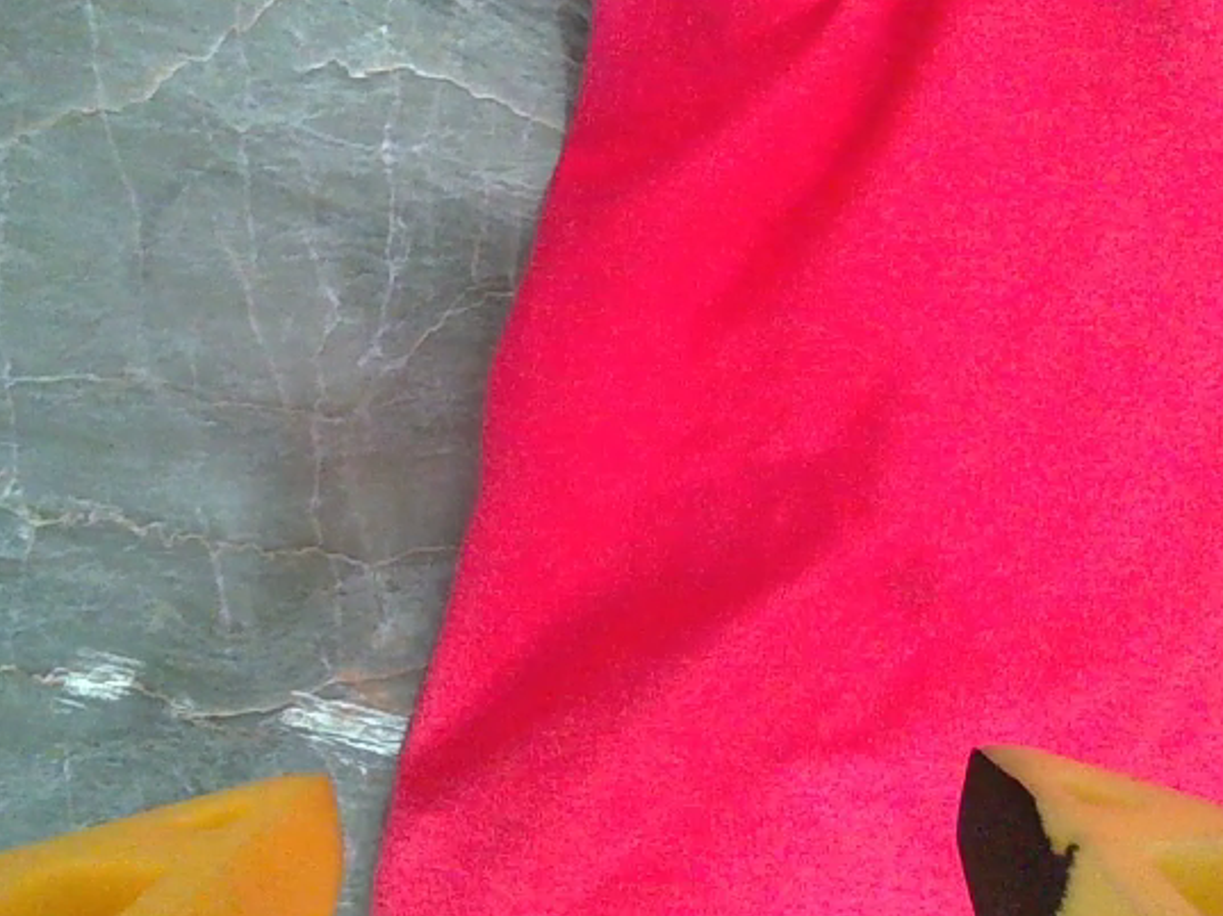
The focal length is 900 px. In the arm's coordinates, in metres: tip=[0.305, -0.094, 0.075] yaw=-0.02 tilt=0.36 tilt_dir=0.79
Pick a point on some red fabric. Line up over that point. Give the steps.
Red fabric: pixel (932, 415)
Going straight down, the gripper lands at: (560, 603)
Error right in the image: about 0.067 m
Error up in the image: about 0.028 m
Image right, in the arm's axes = (cos(yaw), sin(yaw)) = (cos(-0.02), sin(-0.02)) = (1.000, -0.020)
Image up, in the arm's axes = (-sin(yaw), cos(yaw)) = (0.020, 1.000)
Move = error right * image right + error up * image up = 0.067 * (1.000, -0.020) + 0.028 * (0.020, 1.000) = (0.068, 0.027) m
Goal = tip + move = (0.305, -0.094) + (0.068, 0.027) = (0.373, -0.067) m
Distance to move = sqrt(0.068^2 + 0.027^2) = 0.073 m
Lined up before moving (within 0.02 m)? 0.073 >= 0.02, so no
